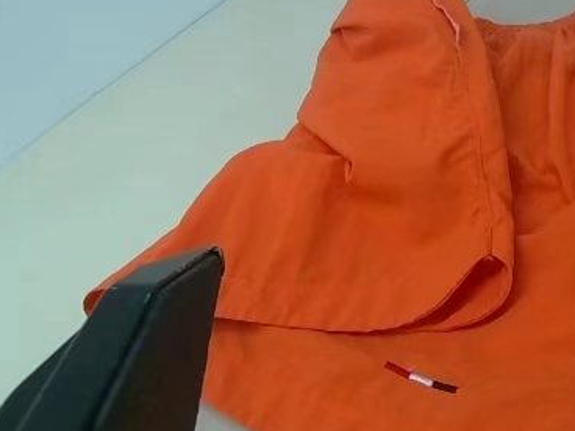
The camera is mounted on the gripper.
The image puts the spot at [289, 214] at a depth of 31.9 centimetres.
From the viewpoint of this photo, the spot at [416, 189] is 30.1 centimetres away.
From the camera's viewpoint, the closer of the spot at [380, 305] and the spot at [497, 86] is the spot at [380, 305].
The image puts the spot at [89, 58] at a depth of 69.1 centimetres.
